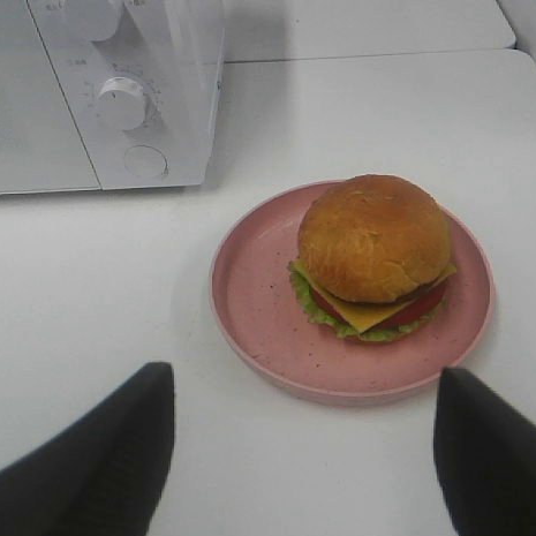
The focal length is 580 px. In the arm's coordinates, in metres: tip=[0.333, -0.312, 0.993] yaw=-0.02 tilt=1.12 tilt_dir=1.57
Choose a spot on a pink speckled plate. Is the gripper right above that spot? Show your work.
Pink speckled plate: at (264, 309)
Spot straight below the gripper: below the image
Offset right in the image ~ -0.037 m
Offset up in the image ~ 0.213 m
Image right, in the arm's axes = (cos(yaw), sin(yaw)) = (cos(-0.02), sin(-0.02)) = (1.000, -0.020)
Image up, in the arm's axes = (-sin(yaw), cos(yaw)) = (0.020, 1.000)
Move = offset right * image right + offset up * image up = -0.037 * (1.000, -0.020) + 0.213 * (0.020, 1.000) = (-0.033, 0.214) m
Target = tip + move = (0.333, -0.312) + (-0.033, 0.214) = (0.300, -0.098) m
Length of the move = sqrt((-0.033)**2 + 0.214**2) = 0.217 m
Lined up (within 0.02 m)? 0.217 >= 0.02, so no
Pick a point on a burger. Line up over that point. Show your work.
Burger: at (375, 255)
Spot straight below the gripper: below the image
Offset right in the image ~ 0.036 m
Offset up in the image ~ 0.186 m
Image right, in the arm's axes = (cos(yaw), sin(yaw)) = (cos(-0.02), sin(-0.02)) = (1.000, -0.020)
Image up, in the arm's axes = (-sin(yaw), cos(yaw)) = (0.020, 1.000)
Move = offset right * image right + offset up * image up = 0.036 * (1.000, -0.020) + 0.186 * (0.020, 1.000) = (0.040, 0.185) m
Target = tip + move = (0.333, -0.312) + (0.040, 0.185) = (0.373, -0.127) m
Length of the move = sqrt(0.040**2 + 0.185**2) = 0.189 m
Already lined up (within 0.02 m)? 0.189 >= 0.02, so no
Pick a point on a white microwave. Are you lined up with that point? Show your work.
White microwave: at (45, 93)
Spot straight below the gripper: below the image
Offset right in the image ~ -0.199 m
Offset up in the image ~ 0.336 m
Image right, in the arm's axes = (cos(yaw), sin(yaw)) = (cos(-0.02), sin(-0.02)) = (1.000, -0.020)
Image up, in the arm's axes = (-sin(yaw), cos(yaw)) = (0.020, 1.000)
Move = offset right * image right + offset up * image up = -0.199 * (1.000, -0.020) + 0.336 * (0.020, 1.000) = (-0.192, 0.340) m
Target = tip + move = (0.333, -0.312) + (-0.192, 0.340) = (0.141, 0.028) m
Length of the move = sqrt((-0.192)**2 + 0.340**2) = 0.390 m
Lined up (within 0.02 m)? 0.390 >= 0.02, so no
